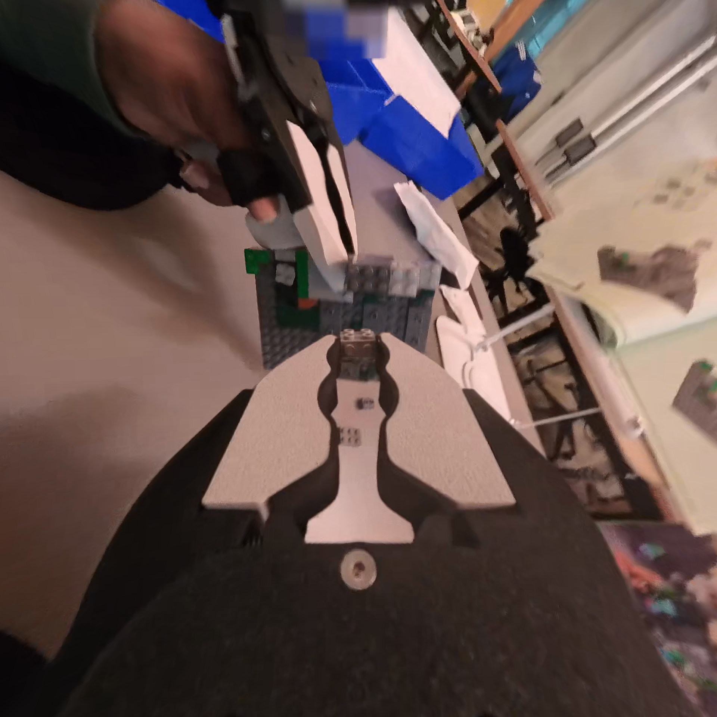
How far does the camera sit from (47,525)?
15.3cm

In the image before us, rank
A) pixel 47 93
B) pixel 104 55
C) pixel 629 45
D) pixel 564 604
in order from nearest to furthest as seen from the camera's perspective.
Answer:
pixel 564 604 → pixel 104 55 → pixel 47 93 → pixel 629 45

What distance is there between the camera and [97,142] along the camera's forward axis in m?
0.23

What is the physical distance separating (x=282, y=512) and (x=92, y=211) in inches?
11.11

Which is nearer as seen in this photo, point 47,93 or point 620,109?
point 47,93

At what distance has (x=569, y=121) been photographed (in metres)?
4.11

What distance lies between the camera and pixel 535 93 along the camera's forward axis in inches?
133.35

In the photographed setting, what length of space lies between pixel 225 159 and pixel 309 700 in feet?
0.67

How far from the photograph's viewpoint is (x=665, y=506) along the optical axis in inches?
45.71

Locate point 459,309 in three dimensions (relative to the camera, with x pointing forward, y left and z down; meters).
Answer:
(0.543, -0.183, -0.088)

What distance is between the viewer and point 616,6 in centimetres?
369.9

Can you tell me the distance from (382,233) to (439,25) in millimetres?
3456

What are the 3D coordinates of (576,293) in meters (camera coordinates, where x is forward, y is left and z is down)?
(0.323, -0.234, -0.070)

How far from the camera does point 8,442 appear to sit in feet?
0.51

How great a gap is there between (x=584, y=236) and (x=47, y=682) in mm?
496

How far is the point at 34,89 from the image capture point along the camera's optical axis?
214 millimetres

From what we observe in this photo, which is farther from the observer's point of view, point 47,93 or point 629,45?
point 629,45

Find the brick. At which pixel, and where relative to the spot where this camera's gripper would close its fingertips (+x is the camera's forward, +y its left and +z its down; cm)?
[357, 343], offset (-1.1, 0.1, 0.2)
